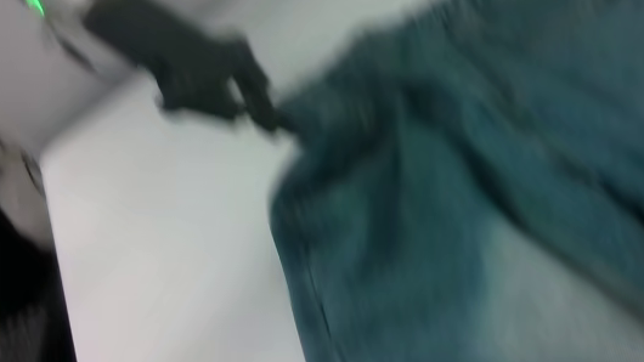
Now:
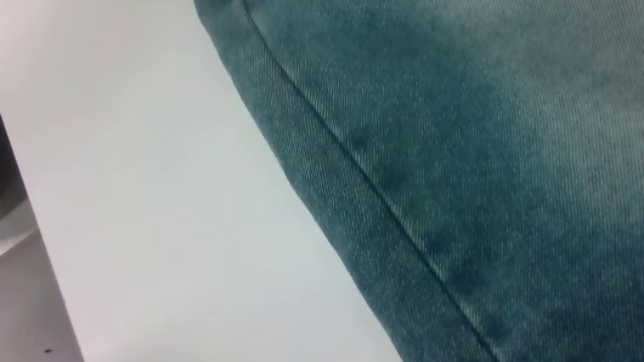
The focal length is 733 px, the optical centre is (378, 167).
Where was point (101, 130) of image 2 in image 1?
out of view
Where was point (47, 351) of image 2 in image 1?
out of view
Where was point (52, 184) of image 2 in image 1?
out of view
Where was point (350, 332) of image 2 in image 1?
out of view
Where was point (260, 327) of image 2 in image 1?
out of view
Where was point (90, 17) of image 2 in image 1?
out of view
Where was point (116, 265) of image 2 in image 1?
out of view
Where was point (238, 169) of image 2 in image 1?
out of view
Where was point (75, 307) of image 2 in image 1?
out of view
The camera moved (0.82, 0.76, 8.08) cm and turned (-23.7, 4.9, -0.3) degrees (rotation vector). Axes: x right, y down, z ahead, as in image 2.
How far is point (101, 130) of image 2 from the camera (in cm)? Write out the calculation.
In image 1: out of view, so can't triangulate
Depth ≈ 33.7 cm
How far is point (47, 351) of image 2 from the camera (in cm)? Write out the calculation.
In image 1: out of view, so can't triangulate
Depth ≈ 78.8 cm
